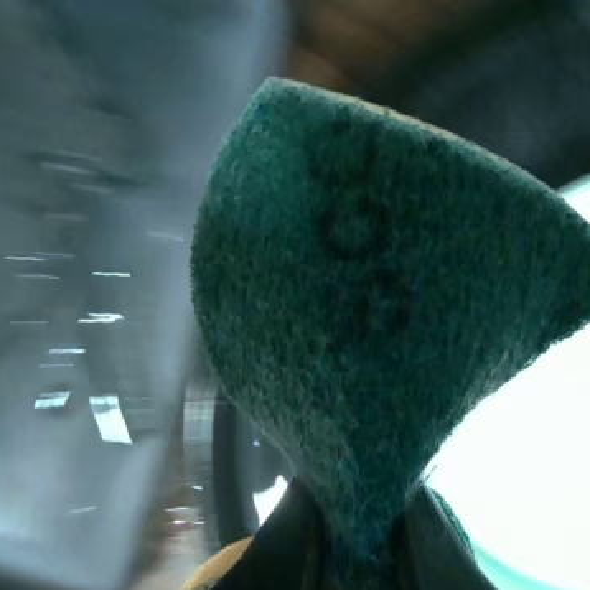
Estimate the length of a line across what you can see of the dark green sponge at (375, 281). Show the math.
True span ≈ 5.1 cm
Opposite edges: (251, 419), (491, 154)
Span in the image = sqrt((491 - 251)^2 + (419 - 154)^2) = 358 px
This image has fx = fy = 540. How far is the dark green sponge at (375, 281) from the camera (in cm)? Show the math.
Depth = focal length * true span / span in the image = 540 * 5.1 / 358 = 7.7 cm
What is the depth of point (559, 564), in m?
0.21
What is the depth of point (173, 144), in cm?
17.6
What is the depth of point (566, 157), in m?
0.18
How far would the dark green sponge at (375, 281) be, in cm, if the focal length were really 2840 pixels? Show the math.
Depth = focal length * true span / span in the image = 2840 * 5.1 / 358 = 40.5 cm
